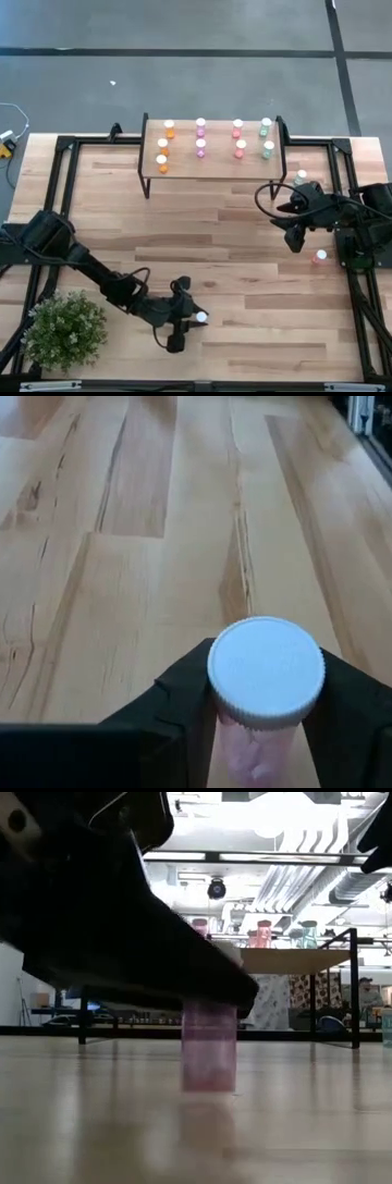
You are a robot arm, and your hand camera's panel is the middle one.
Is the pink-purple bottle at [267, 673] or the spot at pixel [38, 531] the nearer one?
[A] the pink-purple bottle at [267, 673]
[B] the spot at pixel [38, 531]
[A]

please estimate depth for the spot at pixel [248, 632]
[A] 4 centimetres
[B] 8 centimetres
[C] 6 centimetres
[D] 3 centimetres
[B]

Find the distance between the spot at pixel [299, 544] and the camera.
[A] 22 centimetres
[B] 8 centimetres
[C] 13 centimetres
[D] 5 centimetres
[A]

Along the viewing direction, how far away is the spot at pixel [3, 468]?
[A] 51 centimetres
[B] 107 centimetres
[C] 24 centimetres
[C]

